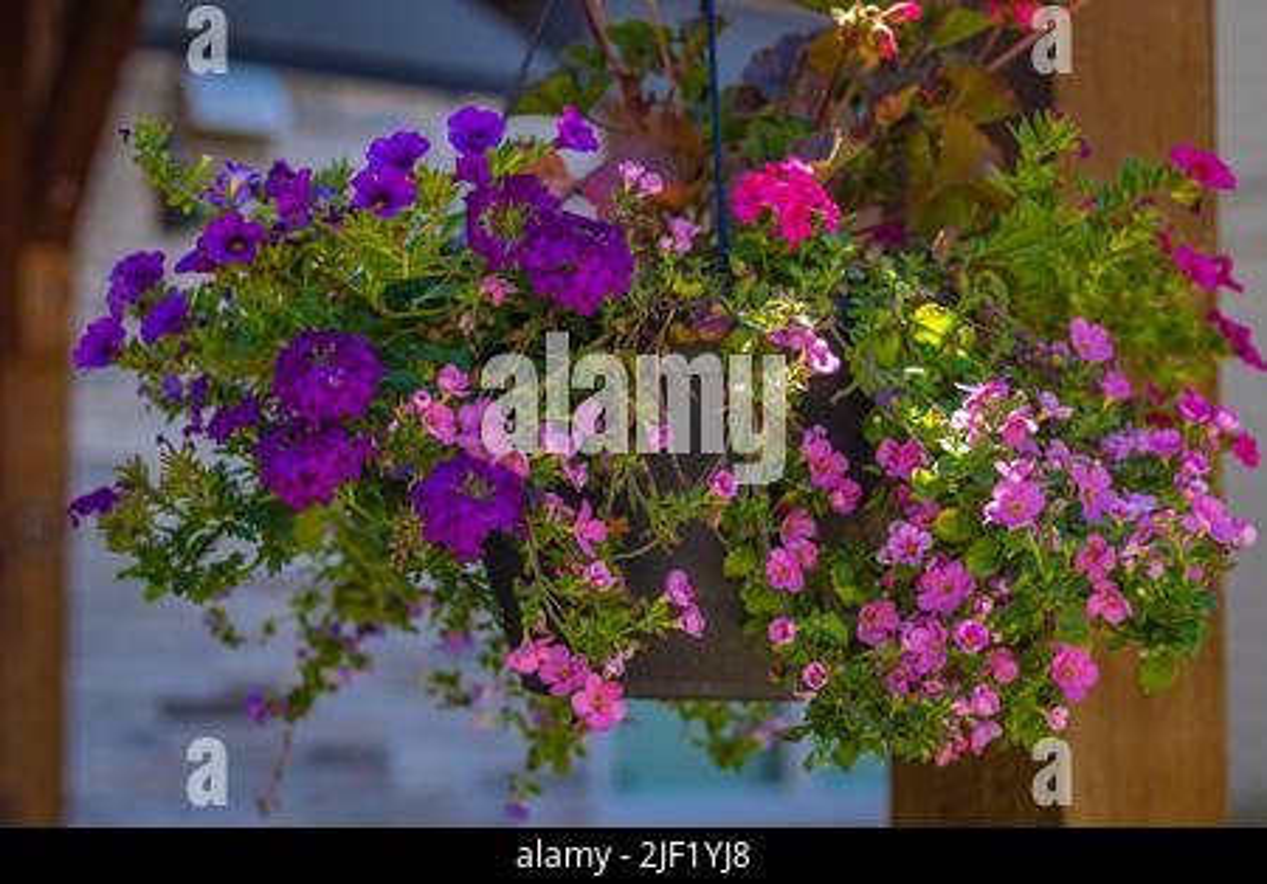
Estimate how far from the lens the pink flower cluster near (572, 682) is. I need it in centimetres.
137.7
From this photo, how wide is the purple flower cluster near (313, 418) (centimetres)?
6.9
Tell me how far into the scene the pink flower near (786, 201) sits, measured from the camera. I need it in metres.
1.410
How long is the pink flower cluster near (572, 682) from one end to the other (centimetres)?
6.5
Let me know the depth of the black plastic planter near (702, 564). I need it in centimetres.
141.1
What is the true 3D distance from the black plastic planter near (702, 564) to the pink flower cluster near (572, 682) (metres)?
0.097
